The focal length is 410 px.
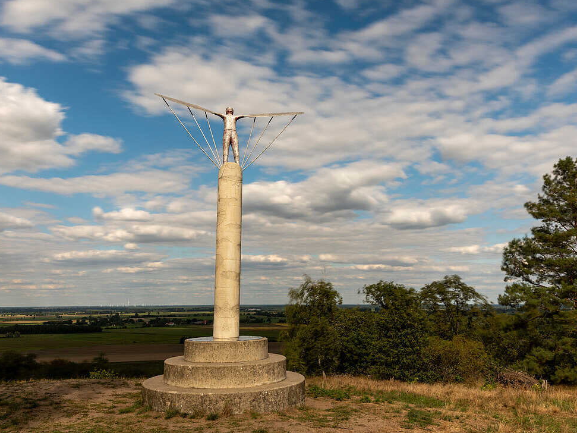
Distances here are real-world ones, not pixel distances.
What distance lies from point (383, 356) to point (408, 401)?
1267cm

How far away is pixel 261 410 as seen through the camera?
44.0 feet

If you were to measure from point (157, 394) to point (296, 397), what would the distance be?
481 cm

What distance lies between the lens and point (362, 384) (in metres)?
19.8

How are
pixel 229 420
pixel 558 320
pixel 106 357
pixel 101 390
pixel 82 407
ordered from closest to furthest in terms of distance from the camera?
pixel 229 420
pixel 82 407
pixel 101 390
pixel 558 320
pixel 106 357

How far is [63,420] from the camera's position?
13.0 meters

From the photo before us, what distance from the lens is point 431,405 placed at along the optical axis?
50.0 feet

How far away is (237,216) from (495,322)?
28.4 meters

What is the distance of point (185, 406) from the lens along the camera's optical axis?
13.3 metres

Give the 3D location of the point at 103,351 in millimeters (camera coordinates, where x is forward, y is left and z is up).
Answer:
(76796, 34594, -25308)

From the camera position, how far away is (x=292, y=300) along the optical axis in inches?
1430

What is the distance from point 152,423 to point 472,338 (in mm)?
30746

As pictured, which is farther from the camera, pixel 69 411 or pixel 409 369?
pixel 409 369

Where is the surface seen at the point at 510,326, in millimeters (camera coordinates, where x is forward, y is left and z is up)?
(27020, -14704, -7297)

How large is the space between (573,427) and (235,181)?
1427 centimetres

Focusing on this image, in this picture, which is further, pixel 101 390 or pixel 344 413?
pixel 101 390

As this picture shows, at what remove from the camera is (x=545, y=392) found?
18.6m

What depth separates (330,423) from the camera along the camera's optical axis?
12.2 m

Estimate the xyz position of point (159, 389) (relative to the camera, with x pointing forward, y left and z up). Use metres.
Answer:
(13.95, 4.39, -5.89)

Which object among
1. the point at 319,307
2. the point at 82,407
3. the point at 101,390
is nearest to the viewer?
the point at 82,407

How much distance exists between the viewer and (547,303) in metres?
24.8

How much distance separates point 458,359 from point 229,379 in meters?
20.3

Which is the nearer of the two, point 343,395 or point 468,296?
point 343,395
